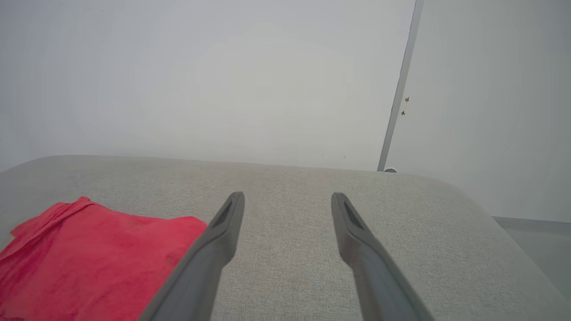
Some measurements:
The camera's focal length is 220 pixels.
Find the distance between pixel x=185, y=136 and pixel x=122, y=103.
[A] 208 mm [B] 120 mm
Answer: A
How far does the camera sit from pixel x=122, y=103?
[A] 78 mm [B] 652 mm [C] 322 mm [D] 159 mm
Answer: B
pixel x=321, y=173 or pixel x=185, y=136 nearer to camera
[A] pixel x=185, y=136 [B] pixel x=321, y=173
Answer: B
which of pixel x=454, y=197 and pixel x=411, y=19 does the camera see from farther away
[A] pixel x=454, y=197 [B] pixel x=411, y=19
Answer: B
Are the camera and pixel x=69, y=194 separated by more than 800 mm?
[A] No [B] Yes
Answer: A
Checking: how far is pixel x=507, y=56 from my camera right now?
[A] 354 mm [B] 504 mm
Answer: B
